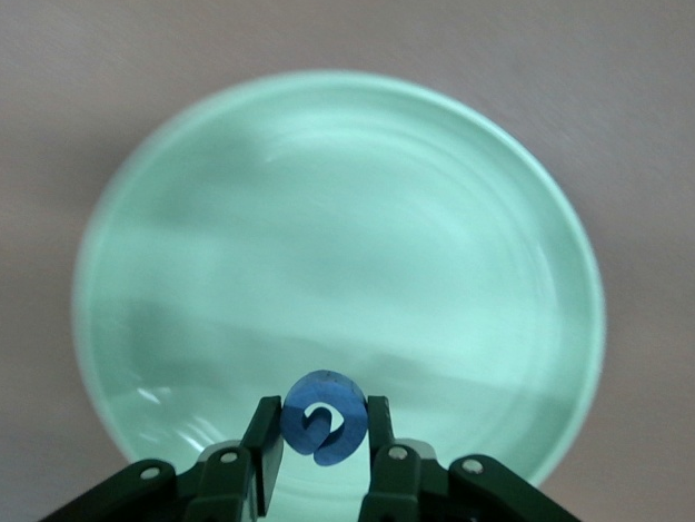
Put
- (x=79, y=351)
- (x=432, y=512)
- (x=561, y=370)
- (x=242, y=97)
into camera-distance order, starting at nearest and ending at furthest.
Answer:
(x=432, y=512)
(x=242, y=97)
(x=561, y=370)
(x=79, y=351)

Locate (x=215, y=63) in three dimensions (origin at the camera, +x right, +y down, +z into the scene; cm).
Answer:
(-5.1, -7.6, 16.5)

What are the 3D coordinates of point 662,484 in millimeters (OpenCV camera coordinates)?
(146, 104, 197)

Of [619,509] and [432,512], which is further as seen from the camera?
[619,509]

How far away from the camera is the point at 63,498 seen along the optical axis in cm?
21.7

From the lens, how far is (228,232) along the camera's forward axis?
17.6cm

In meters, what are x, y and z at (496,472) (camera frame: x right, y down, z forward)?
(0.037, 0.052, 0.105)

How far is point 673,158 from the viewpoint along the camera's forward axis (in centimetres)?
16.3

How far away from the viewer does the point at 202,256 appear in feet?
0.588

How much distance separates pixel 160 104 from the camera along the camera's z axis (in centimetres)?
16.9

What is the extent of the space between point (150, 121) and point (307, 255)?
8.2 centimetres

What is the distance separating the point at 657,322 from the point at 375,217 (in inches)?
5.03

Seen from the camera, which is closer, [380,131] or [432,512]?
[432,512]

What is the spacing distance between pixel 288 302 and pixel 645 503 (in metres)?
0.193

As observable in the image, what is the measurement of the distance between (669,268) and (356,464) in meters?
0.159

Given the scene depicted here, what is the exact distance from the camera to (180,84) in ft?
0.549

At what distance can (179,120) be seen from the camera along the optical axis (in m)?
0.170

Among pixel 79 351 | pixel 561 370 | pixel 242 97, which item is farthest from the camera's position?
pixel 79 351

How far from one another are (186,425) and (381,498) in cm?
13.0

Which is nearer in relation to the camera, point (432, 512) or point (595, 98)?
point (432, 512)

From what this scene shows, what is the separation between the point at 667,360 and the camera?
7.18 inches

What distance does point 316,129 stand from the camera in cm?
16.2
